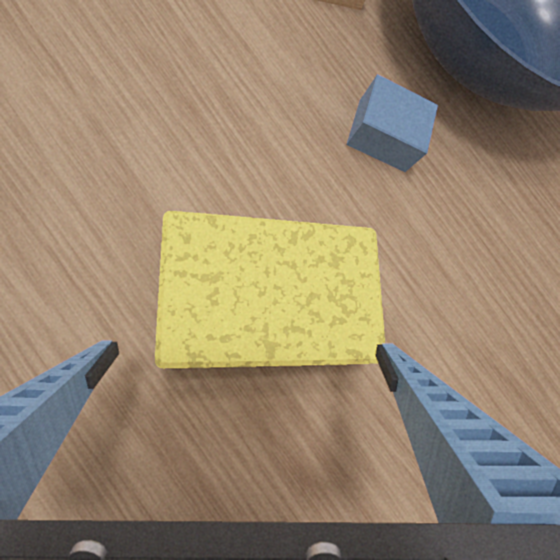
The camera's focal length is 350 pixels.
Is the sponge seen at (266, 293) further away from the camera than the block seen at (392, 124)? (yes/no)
No.

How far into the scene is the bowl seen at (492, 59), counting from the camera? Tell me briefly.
Maybe 185 millimetres.

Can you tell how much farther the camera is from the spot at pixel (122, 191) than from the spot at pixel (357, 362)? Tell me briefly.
Around 25 millimetres, I think.

